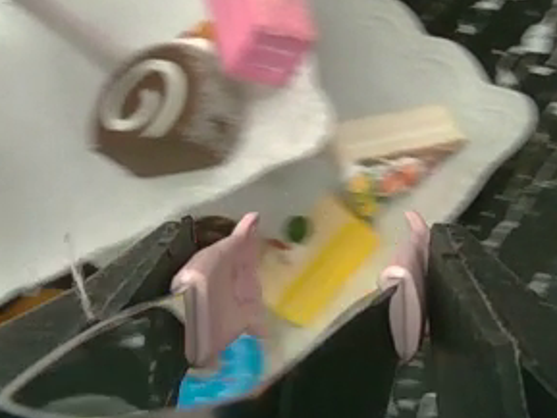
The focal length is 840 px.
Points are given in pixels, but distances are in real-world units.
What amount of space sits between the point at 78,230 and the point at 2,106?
0.09 m

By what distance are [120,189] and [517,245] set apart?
0.641ft

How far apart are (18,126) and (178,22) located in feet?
0.32

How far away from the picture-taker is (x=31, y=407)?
3.03 inches

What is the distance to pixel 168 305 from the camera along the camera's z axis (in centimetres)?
12.4

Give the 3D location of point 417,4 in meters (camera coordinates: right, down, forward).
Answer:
(0.085, -0.125, 0.501)

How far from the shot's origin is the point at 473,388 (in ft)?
0.32

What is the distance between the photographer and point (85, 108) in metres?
0.41

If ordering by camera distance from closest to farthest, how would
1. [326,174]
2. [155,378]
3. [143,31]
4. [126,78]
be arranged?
[155,378], [126,78], [143,31], [326,174]

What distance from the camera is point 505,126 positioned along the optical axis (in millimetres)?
420

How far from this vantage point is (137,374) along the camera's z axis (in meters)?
0.11

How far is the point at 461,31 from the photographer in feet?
1.56

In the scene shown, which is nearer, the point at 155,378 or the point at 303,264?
the point at 155,378

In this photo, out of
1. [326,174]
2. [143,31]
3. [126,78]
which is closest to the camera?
[126,78]

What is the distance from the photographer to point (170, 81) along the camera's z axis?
346 millimetres

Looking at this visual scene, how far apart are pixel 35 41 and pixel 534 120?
26.4 centimetres

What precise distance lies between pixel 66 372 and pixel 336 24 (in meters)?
0.45

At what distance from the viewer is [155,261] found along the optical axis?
0.411 feet

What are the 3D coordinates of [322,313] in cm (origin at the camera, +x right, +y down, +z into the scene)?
(2.4, 5.4, 44.7)

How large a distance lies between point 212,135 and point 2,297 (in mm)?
123

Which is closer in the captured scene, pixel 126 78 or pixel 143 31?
pixel 126 78

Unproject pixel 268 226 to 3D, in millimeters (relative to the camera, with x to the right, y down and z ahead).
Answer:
(-4, 9, 457)
